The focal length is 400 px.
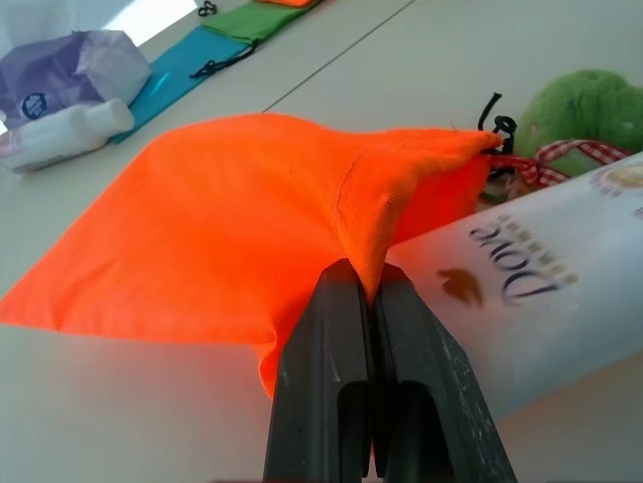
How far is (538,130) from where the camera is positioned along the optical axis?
0.148 metres

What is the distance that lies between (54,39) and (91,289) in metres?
0.337

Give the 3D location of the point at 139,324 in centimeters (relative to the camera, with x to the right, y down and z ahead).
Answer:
(-7.4, 3.3, 16.1)

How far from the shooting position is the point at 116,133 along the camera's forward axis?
35.2 centimetres

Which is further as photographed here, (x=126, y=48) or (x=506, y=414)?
(x=126, y=48)

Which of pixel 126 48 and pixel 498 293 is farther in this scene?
pixel 126 48

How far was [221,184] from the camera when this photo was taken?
17.1 centimetres

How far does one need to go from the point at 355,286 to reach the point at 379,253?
0.036 ft

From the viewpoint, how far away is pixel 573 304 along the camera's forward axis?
0.304 feet

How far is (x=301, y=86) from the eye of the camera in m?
0.291

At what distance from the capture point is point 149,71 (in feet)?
1.469

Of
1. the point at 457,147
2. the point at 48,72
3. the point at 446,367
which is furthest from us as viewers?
the point at 48,72

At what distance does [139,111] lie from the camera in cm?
39.2

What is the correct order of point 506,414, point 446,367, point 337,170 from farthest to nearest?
point 337,170 → point 506,414 → point 446,367

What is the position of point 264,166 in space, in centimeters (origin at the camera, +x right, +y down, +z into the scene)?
(-2.2, -2.9, 15.0)

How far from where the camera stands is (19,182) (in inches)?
14.79

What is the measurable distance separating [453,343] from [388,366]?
0.045ft

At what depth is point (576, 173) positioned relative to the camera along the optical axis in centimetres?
13.5

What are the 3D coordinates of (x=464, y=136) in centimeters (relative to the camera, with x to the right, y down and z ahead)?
(5.4, -4.0, 14.9)

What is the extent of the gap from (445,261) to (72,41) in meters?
0.432

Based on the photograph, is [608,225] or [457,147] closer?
[608,225]

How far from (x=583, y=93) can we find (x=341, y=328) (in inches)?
5.51
